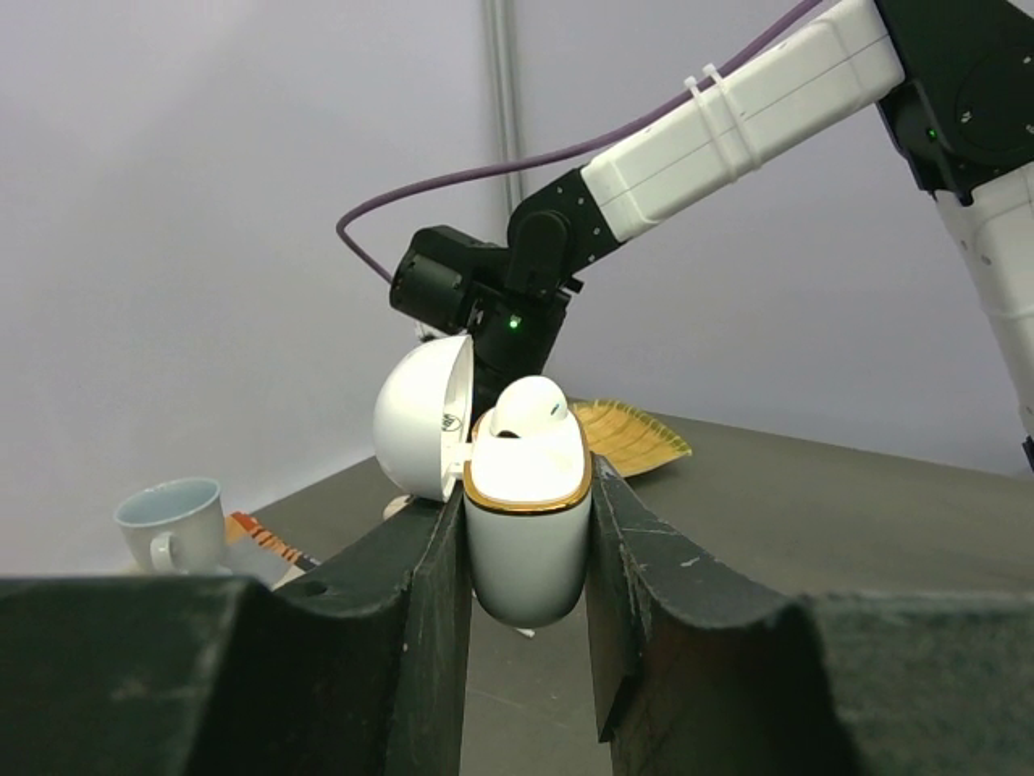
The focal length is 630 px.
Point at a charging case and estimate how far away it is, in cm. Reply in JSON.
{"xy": [525, 485], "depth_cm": 10.7}
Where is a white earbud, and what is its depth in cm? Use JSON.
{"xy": [533, 403], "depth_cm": 12.5}
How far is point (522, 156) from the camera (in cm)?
100.0
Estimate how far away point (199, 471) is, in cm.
70.5
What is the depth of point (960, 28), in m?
0.31
